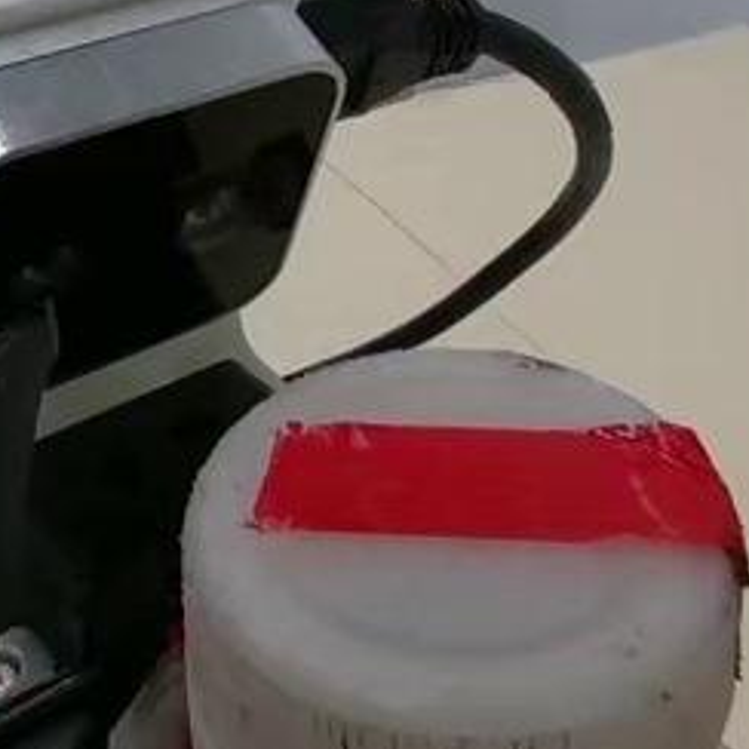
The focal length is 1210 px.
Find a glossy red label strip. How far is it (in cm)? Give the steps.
Location: (615, 483)
Opposite edges: (271, 456), (732, 505)
Size in the image = √((732 − 271)² + (505 − 456)²) = 464 px
True size ≈ 3.2 cm
Depth = focal length × true size / size in the image = 1210 × 3.2 / 464 = 8.3 cm
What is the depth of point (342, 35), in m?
0.13
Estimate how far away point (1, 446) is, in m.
0.09
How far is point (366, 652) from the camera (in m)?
0.07
